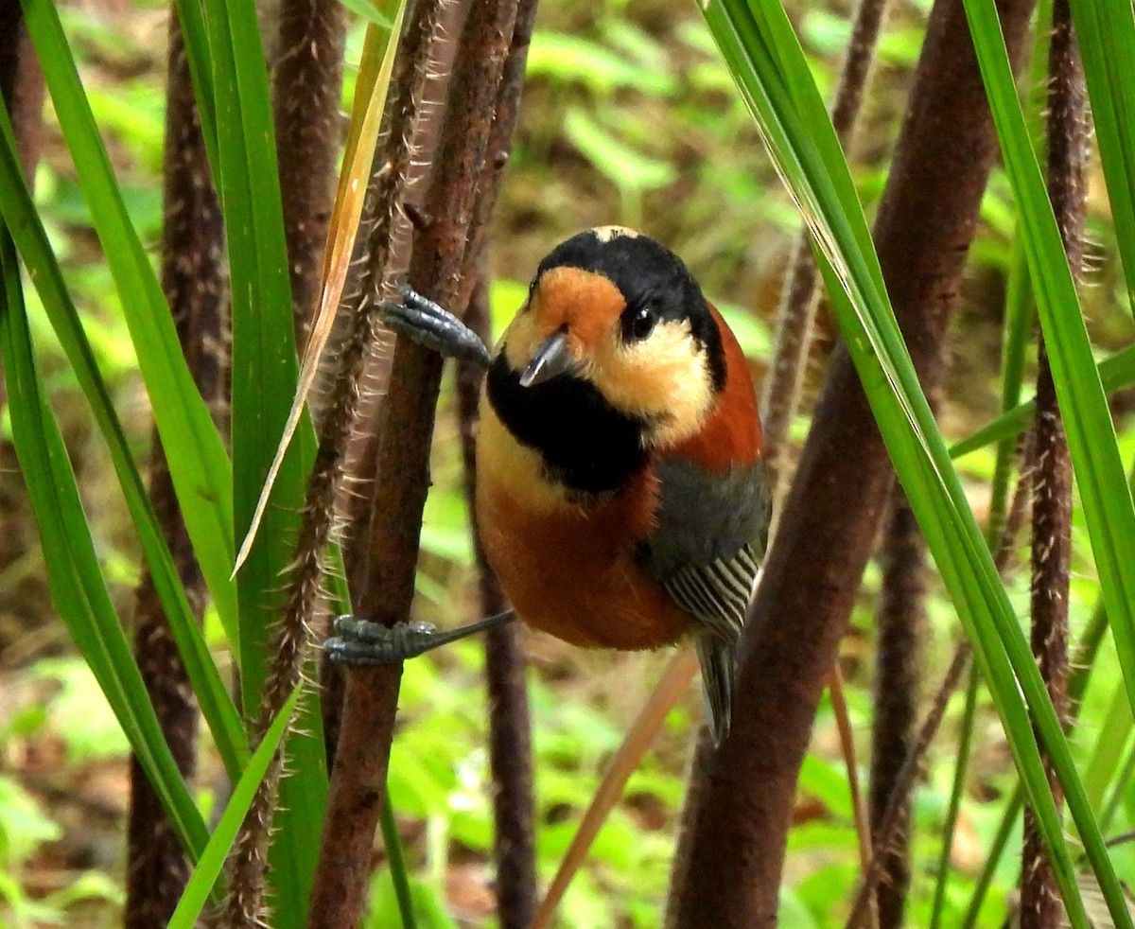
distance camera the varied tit approximately 40.1 cm
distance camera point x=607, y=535 approximately 41.1 cm
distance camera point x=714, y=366 approximately 41.5 cm
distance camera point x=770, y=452 approximately 44.0 cm
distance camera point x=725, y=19 approximately 27.1 cm
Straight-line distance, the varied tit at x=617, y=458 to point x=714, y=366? approximately 2.9 cm
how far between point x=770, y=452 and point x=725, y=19 approximately 17.8 cm
